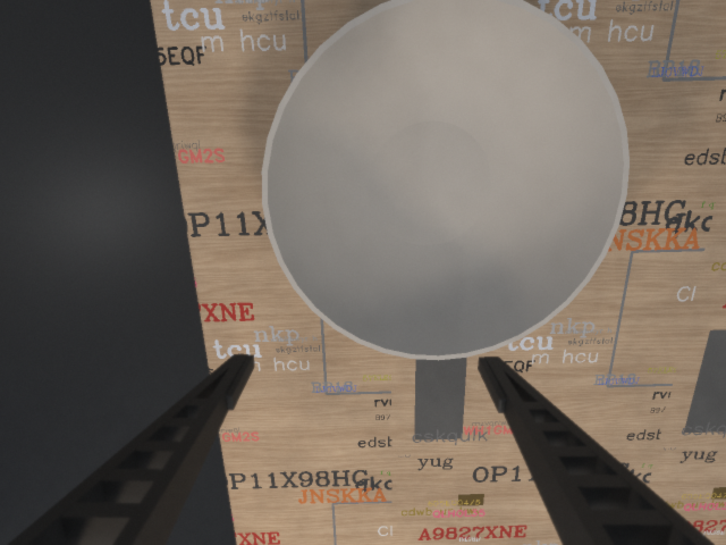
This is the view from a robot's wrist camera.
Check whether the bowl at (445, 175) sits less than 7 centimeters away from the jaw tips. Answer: no
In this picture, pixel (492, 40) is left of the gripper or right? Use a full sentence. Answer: Pixel (492, 40) lies to the gripper's right.
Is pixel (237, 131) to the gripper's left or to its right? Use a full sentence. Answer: To reach pixel (237, 131), the hand has to go left.
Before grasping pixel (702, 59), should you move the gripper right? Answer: yes
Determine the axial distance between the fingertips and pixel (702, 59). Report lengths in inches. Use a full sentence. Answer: Along the tool axis, pixel (702, 59) sits beyond the tool tip by 6.2 inches.
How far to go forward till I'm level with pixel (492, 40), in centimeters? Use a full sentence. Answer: The forward offset of pixel (492, 40) from the gripper's fingertips along the gripper's axis is 12.3 centimeters.
